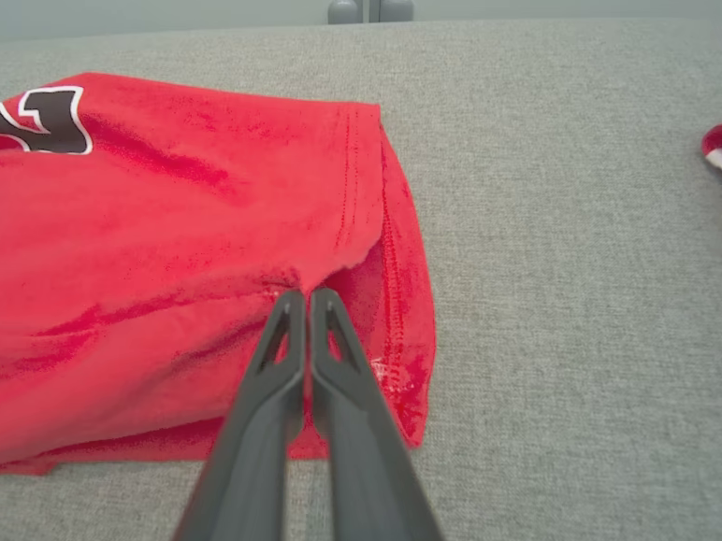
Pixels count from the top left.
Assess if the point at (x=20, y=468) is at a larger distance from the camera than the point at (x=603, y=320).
No.

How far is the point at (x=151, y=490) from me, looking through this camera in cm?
Around 15 cm.

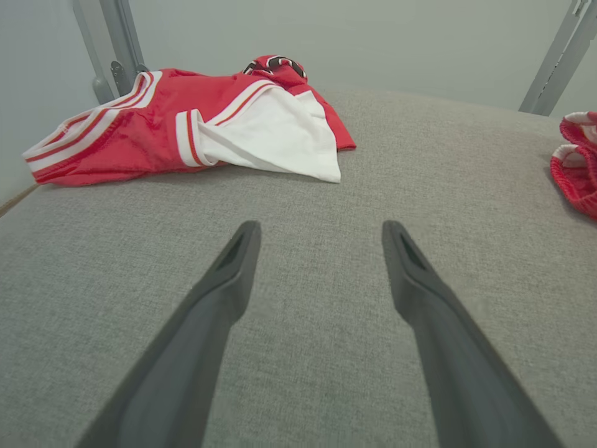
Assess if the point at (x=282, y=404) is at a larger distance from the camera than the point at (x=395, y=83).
No.

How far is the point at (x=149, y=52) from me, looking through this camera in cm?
Around 79 cm.

